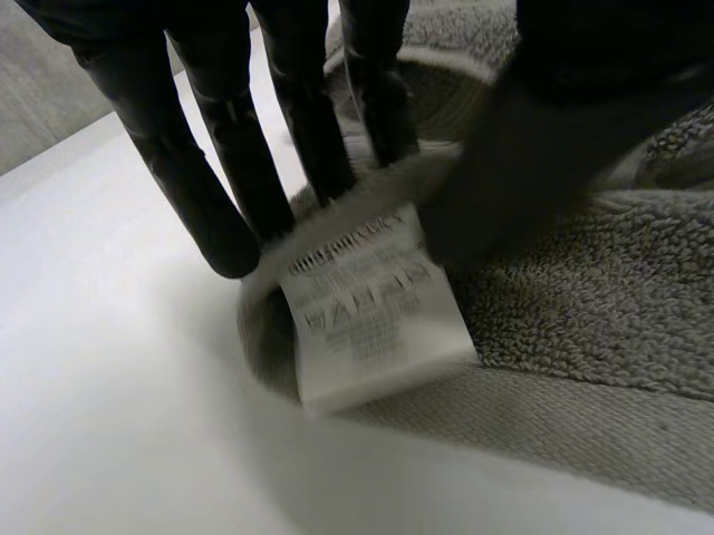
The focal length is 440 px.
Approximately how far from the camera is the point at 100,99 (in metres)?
0.56

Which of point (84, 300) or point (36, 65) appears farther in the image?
point (36, 65)

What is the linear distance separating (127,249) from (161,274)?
0.167 ft

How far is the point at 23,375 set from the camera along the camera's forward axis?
223mm

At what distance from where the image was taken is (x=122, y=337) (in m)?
0.23

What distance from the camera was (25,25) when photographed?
1.616 feet

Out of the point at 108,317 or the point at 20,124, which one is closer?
the point at 108,317

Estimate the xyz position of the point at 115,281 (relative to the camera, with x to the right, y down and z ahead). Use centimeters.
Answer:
(-14.6, 0.6, 26.2)

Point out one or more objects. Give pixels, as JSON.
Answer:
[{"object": "label", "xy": [374, 302]}]

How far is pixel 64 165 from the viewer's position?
0.46 meters

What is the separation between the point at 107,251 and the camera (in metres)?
0.29

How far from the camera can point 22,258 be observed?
0.32 metres

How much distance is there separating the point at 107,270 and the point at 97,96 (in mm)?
404

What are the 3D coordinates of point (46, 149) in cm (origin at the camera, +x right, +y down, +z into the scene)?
(-38.3, -14.9, 53.3)

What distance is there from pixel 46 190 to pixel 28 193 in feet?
0.09

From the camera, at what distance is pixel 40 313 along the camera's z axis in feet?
0.84
